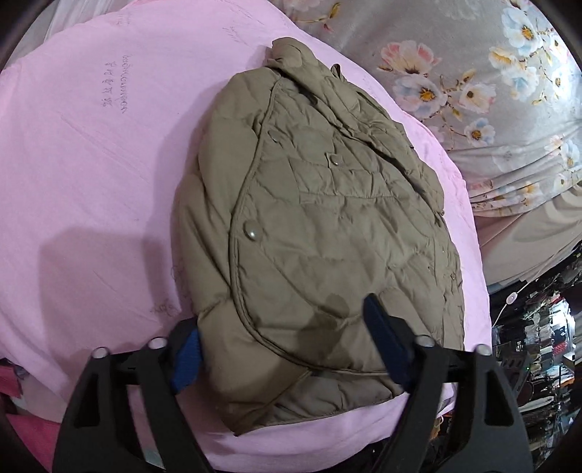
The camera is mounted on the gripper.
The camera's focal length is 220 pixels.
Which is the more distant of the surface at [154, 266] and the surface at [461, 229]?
The surface at [461, 229]
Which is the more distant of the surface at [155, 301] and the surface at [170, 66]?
The surface at [170, 66]
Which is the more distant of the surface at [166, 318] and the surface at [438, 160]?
The surface at [438, 160]
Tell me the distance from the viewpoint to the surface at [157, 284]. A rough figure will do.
4 inches
